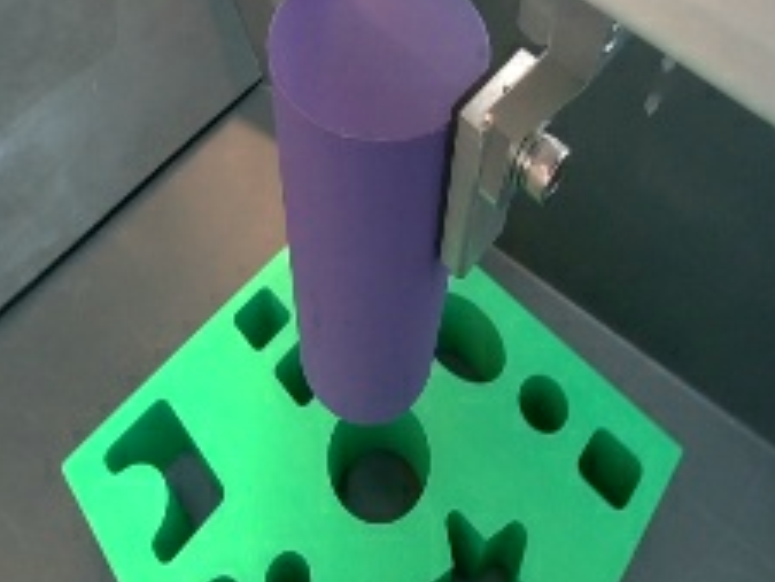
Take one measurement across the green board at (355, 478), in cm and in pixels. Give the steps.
Actual size ≈ 30.3 cm
Opposite edges: (70, 478), (666, 478)
Size in the image = 666 - 70 = 596 px
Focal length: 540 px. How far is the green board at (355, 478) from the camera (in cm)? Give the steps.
Distance from the camera = focal length × actual size / size in the image = 540 × 30.3 / 596 = 27.5 cm
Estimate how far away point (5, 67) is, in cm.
40.1
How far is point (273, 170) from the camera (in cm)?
45.1
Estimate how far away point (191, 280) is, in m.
0.40
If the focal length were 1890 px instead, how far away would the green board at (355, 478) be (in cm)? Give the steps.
Distance from the camera = focal length × actual size / size in the image = 1890 × 30.3 / 596 = 96.1 cm
